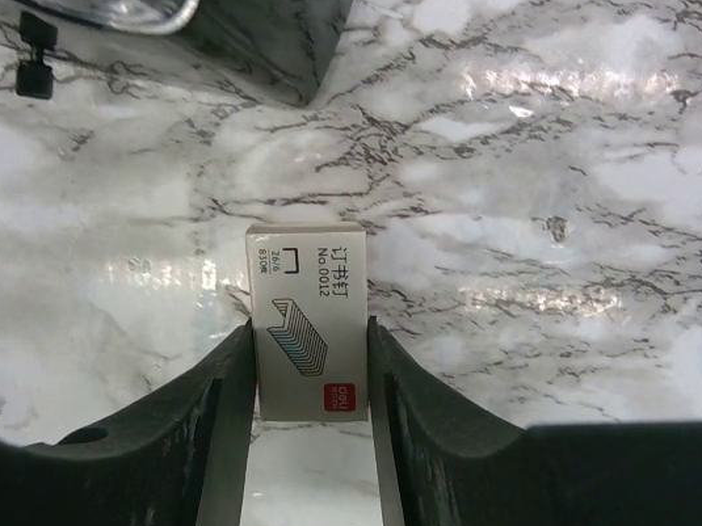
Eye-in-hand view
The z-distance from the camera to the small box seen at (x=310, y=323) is 13.6 centimetres.
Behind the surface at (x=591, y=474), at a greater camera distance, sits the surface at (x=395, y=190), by 10.8 centimetres.
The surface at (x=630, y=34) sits 12.7 centimetres from the camera.
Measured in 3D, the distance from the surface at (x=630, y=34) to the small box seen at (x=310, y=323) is 10.7 centimetres.
